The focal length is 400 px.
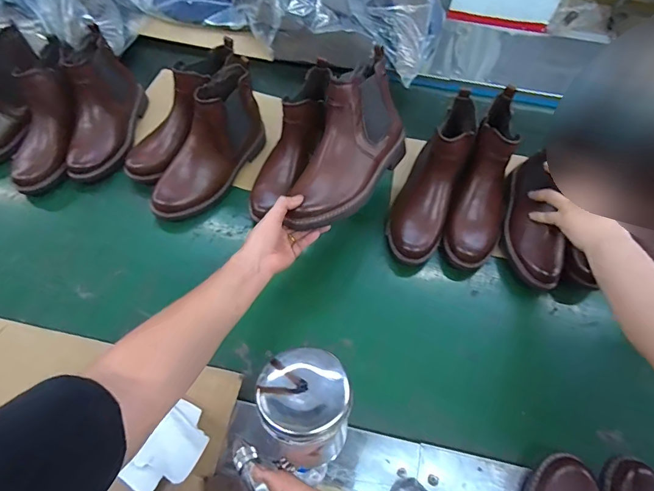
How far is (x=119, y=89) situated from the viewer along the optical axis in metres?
0.743

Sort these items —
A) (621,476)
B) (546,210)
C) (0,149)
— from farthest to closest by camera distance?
(0,149)
(546,210)
(621,476)

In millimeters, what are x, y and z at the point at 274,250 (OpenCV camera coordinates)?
(-73, 7, 557)

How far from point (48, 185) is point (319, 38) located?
62.0 centimetres

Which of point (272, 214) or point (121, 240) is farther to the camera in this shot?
point (121, 240)

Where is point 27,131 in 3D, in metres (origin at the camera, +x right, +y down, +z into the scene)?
(-0.551, -0.210, 0.731)

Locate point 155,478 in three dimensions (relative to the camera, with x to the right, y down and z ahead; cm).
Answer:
(-21.0, 28.5, 49.2)

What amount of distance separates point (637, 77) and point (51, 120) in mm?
1210

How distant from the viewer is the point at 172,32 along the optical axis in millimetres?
926

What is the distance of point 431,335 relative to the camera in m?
0.634

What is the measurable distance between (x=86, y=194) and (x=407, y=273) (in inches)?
23.59

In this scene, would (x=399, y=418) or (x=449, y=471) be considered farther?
(x=399, y=418)

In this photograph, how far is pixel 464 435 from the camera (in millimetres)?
570

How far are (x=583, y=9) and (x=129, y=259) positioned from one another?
227.6cm

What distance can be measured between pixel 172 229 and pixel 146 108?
1.032 feet

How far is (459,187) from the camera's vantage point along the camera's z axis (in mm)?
689

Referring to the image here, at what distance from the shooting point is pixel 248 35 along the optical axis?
909 mm

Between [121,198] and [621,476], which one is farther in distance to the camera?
[121,198]

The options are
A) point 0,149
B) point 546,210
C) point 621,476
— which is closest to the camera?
point 621,476

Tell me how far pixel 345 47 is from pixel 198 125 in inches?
17.18

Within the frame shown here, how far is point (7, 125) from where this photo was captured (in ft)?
2.466

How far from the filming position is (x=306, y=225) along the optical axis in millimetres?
576

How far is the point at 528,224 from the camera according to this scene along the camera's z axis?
2.211ft
